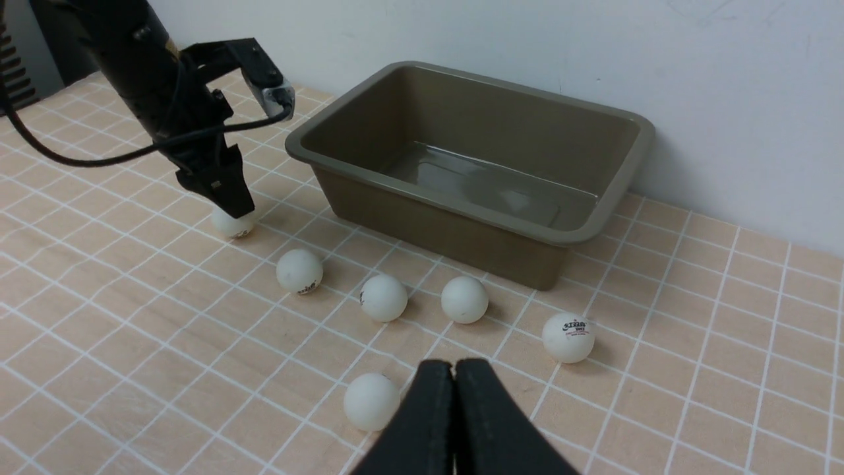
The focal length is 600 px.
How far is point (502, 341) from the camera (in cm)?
49.5
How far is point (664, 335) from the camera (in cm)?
50.0
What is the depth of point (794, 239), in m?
0.60
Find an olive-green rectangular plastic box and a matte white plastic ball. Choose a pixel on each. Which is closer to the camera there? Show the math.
Olive-green rectangular plastic box: pixel (479, 165), depth ≈ 69.2 cm
Matte white plastic ball: pixel (464, 301), depth ≈ 48.7 cm
Compare the depths: 48.7 < 69.2
Answer: matte white plastic ball
